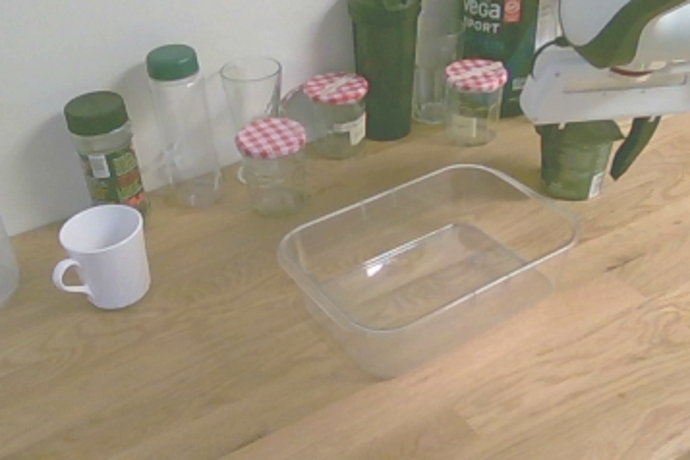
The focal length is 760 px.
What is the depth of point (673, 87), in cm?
80.2
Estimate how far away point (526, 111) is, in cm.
79.8
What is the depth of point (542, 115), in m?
0.799
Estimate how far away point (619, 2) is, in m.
0.583
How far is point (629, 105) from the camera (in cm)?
80.9
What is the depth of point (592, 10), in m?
0.606
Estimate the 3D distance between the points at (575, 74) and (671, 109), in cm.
13.5
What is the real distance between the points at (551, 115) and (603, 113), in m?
0.059
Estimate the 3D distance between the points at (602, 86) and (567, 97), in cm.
3.8
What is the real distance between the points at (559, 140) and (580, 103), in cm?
5.4
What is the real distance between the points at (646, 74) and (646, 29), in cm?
19.2
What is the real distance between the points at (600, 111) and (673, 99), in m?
0.081
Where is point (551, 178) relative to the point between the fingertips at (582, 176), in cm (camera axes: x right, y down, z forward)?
-4.3, 0.4, -2.1
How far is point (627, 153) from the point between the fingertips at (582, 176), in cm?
5.5
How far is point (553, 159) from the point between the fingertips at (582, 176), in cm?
6.5
